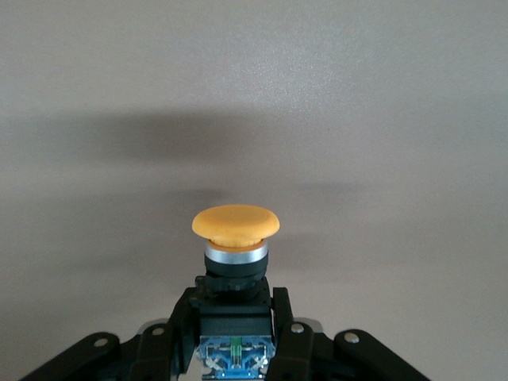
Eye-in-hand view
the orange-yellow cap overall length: 0.037 m
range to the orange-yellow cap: 0.127 m
